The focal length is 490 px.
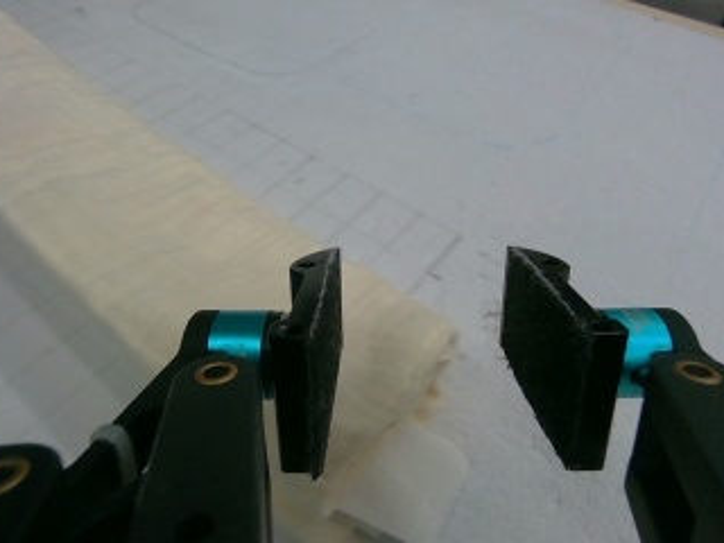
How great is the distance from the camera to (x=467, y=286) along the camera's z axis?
18.0cm

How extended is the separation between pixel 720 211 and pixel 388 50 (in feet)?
0.634

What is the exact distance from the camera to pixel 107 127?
0.693 feet

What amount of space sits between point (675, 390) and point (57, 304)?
182 millimetres

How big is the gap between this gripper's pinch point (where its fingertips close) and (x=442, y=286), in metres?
0.070

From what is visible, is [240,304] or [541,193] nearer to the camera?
[240,304]

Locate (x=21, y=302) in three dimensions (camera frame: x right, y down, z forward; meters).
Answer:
(-0.118, 0.011, 0.172)

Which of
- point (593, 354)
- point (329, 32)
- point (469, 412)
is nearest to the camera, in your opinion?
point (593, 354)

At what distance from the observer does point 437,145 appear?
0.764ft

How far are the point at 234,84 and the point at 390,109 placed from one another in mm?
85

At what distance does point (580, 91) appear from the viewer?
26.6 cm

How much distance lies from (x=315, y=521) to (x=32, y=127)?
191 mm

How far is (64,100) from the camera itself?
0.218m

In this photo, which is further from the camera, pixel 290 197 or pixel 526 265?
pixel 290 197

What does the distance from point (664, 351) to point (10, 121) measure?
240 millimetres

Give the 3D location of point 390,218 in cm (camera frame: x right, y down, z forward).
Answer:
(1.2, -2.2, 20.2)

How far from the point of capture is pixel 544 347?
86 millimetres

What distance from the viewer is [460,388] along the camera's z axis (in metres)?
0.154

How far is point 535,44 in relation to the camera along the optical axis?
0.984 feet

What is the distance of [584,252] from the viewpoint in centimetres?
19.2

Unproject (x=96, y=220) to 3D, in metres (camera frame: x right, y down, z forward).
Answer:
(-0.095, -0.018, 0.177)

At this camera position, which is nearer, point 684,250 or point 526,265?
point 526,265

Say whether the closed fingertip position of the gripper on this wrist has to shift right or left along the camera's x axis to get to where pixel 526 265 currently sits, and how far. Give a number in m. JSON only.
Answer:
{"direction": "right", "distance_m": 0.020}

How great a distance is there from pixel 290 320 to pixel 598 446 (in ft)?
0.171

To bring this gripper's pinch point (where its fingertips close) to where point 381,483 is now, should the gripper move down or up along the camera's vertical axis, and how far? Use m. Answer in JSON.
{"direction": "down", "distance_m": 0.052}

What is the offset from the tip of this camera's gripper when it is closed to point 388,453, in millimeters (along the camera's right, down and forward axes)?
(-4, 46, 28)

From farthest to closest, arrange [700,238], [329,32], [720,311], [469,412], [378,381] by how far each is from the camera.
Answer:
1. [329,32]
2. [700,238]
3. [720,311]
4. [469,412]
5. [378,381]
